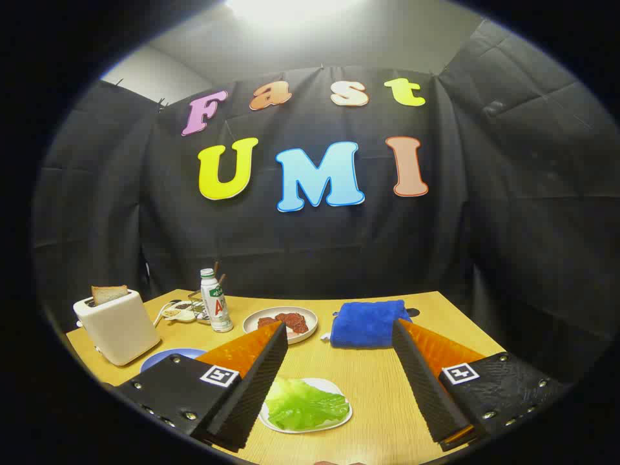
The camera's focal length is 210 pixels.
For this image, determine the depth of the folded blue cloth @ (368, 323). (Unit: centimetres)
Answer: 42.2
Quick one: depth of the blue plate @ (185, 353) in centimetres?
Answer: 32.4
How far away does the small white bottle @ (216, 301) sit from the point where this was shot in centimetres?
Answer: 51.0
whats closer to the camera the spot at (384, 250) or the wooden desk @ (374, 394)
Answer: wooden desk @ (374, 394)
Range to the spot at (513, 257) in centimetres?
Answer: 51.2
The spot at (344, 382) or the spot at (323, 263): which one is farther away from the camera?
Answer: spot at (323, 263)
How far does the camera sit from the spot at (385, 102) in centimetres?
Answer: 79.4
From where this photo was taken, how far away is the spot at (399, 255) in centimetres?
Answer: 82.7
